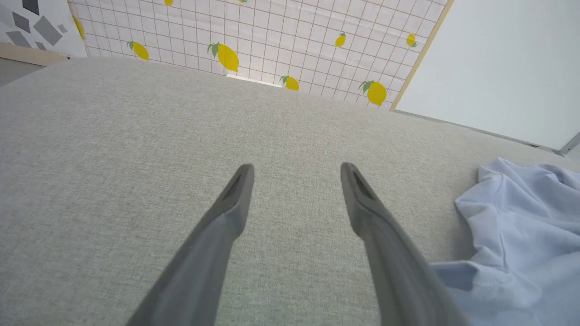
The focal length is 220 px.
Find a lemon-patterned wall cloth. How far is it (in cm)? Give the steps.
Pixel: (333, 49)
Edges: (89, 54), (418, 54)
Size in pixels = 418 − 89 = 329 px
Physical size ≈ 126.1 cm
Depth = focal length × physical size ÷ size in pixels = 220 × 126.1 ÷ 329 = 84.3 cm
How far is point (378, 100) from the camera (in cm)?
88.9
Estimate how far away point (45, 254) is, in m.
0.125
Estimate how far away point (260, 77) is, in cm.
85.7
